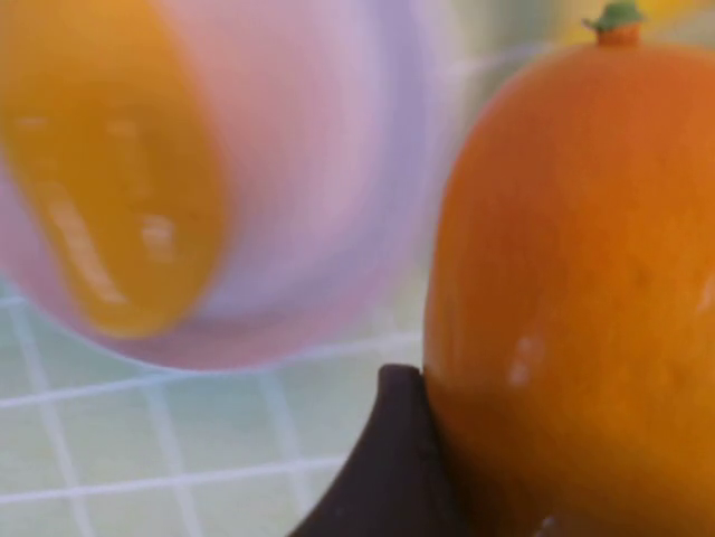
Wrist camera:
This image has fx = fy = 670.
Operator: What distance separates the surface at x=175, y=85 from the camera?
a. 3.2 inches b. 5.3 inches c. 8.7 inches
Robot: c. 8.7 inches
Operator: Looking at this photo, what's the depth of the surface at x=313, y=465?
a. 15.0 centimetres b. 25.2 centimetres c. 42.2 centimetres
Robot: b. 25.2 centimetres
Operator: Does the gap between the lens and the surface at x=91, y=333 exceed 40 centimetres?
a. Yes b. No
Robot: b. No
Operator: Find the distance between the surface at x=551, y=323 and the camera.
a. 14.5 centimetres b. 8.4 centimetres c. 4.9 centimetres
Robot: b. 8.4 centimetres
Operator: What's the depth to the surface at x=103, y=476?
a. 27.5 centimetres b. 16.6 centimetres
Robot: a. 27.5 centimetres
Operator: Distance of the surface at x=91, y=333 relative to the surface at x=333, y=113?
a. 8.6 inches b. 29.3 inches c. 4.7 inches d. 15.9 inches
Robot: c. 4.7 inches
